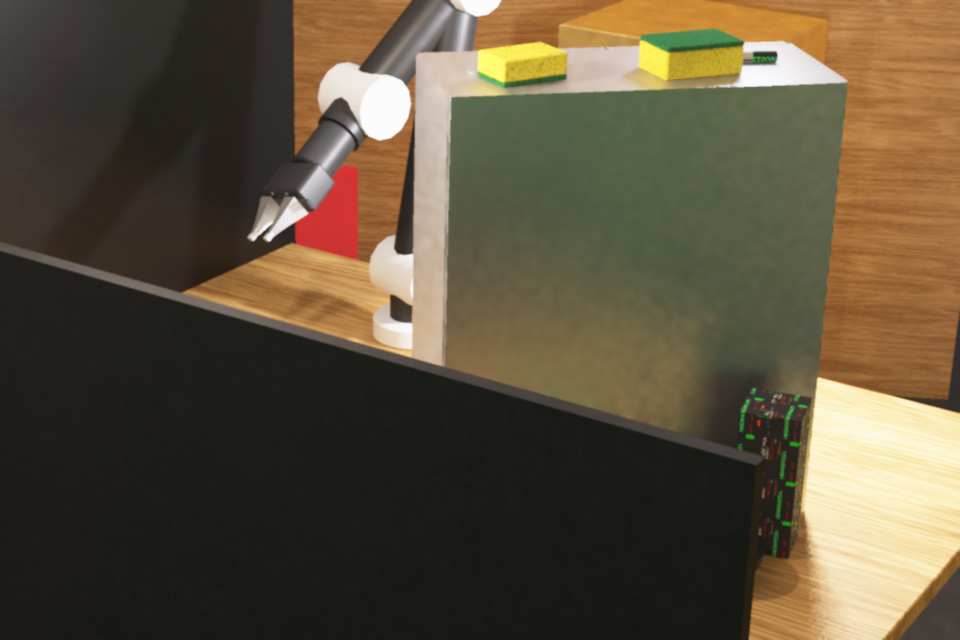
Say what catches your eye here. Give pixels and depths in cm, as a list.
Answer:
- box (786, 455): 234.1 cm
- sponge (691, 54): 227.4 cm

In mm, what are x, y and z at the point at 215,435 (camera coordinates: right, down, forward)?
(-282, 123, 2061)

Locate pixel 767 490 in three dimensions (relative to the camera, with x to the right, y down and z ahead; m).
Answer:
(0.352, 0.209, 2.366)

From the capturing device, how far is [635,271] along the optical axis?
2322 mm

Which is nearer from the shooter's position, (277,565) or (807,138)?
(277,565)

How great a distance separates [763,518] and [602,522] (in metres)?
0.612

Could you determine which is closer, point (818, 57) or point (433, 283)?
point (433, 283)

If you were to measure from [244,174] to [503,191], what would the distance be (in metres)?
1.080

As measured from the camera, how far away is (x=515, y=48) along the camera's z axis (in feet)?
7.444

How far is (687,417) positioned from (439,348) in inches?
13.14

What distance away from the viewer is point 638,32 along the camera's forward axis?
13.783 ft

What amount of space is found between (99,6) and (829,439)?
1232mm

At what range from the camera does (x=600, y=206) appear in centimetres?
227.9

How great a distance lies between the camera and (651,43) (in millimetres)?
2291

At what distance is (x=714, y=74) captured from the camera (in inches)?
90.44

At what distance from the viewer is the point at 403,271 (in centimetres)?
292.7

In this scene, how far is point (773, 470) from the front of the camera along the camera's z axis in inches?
92.68

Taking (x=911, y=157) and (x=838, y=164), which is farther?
(x=911, y=157)
